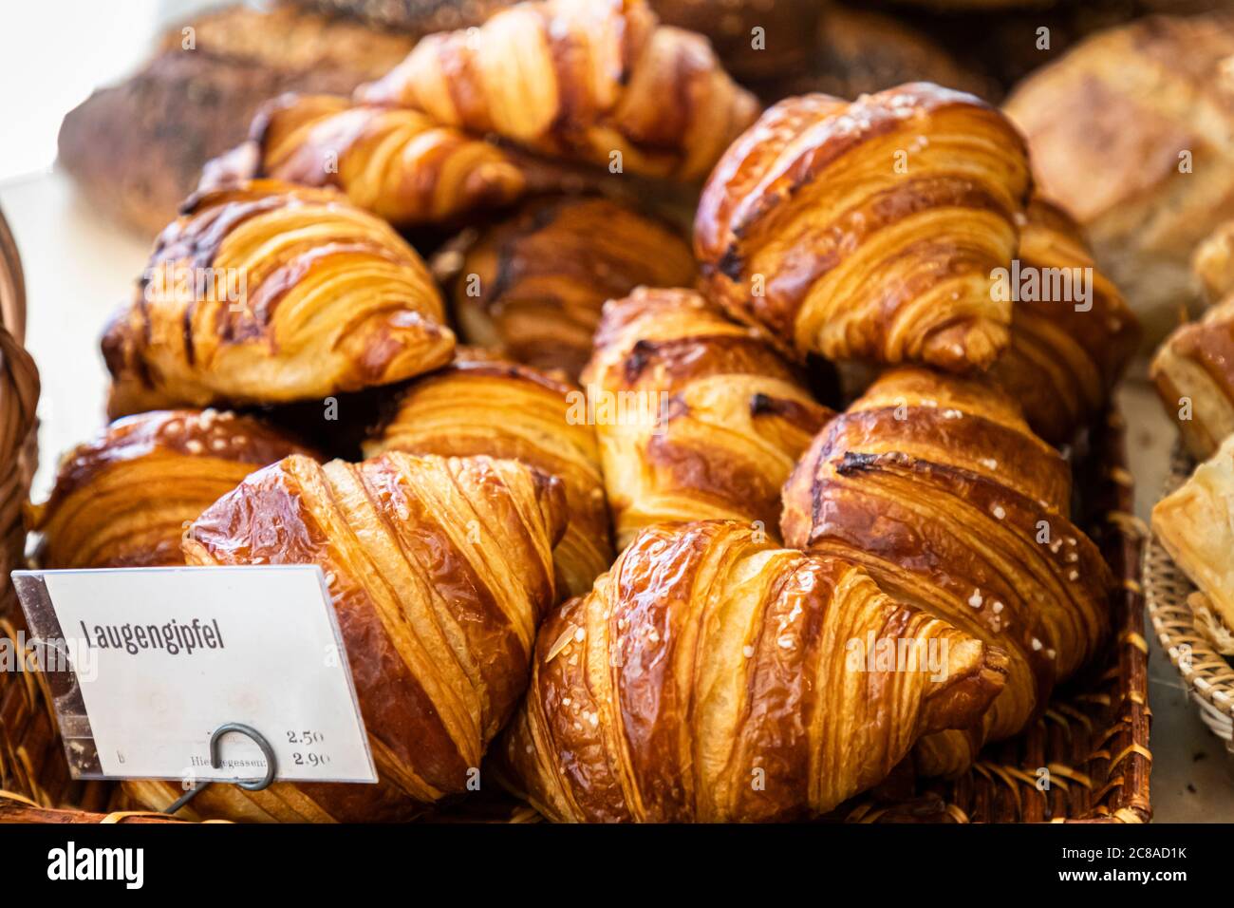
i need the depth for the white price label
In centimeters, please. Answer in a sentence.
That's 44 cm.

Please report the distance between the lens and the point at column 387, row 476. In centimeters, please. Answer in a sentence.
It's 46 cm away.

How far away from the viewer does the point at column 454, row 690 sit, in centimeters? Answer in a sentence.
It's roughly 45 cm from the lens.

